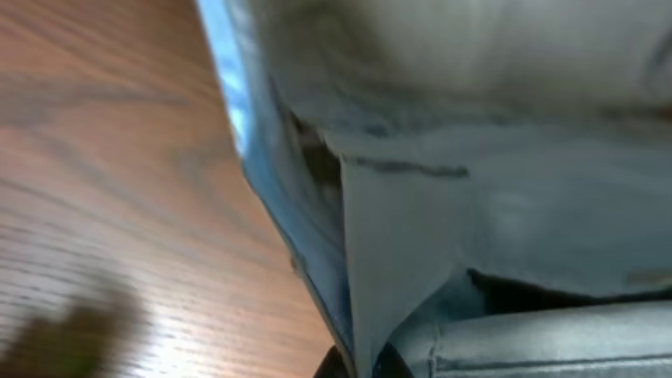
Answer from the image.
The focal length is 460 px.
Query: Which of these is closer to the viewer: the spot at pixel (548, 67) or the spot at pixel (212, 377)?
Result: The spot at pixel (212, 377).
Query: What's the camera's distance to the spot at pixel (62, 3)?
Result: 25.9 cm.
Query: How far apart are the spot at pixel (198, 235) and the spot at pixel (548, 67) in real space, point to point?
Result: 30.4 cm.
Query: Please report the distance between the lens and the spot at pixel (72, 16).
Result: 26.1 cm.
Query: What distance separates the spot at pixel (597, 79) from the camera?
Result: 38.8 cm.
